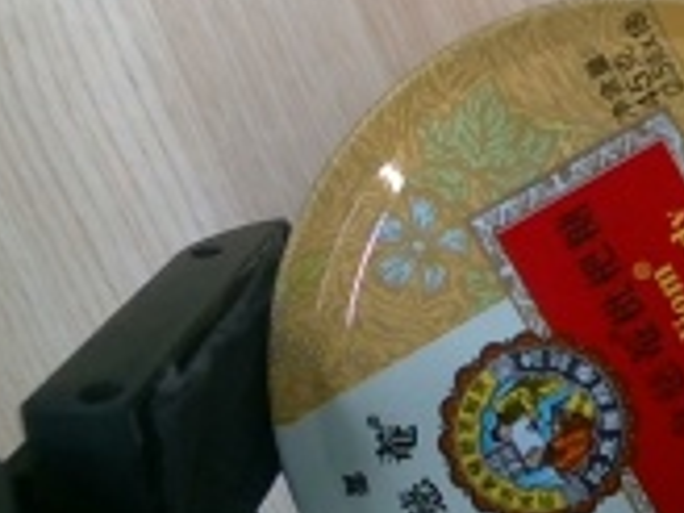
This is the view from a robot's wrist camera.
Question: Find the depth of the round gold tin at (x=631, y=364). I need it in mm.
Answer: approximately 77 millimetres

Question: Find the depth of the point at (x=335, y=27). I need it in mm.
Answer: approximately 135 millimetres

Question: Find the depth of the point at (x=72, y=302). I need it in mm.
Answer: approximately 144 millimetres

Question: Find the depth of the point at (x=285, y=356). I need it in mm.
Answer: approximately 85 millimetres

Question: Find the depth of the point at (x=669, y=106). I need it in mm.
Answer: approximately 74 millimetres

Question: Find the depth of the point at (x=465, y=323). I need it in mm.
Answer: approximately 80 millimetres

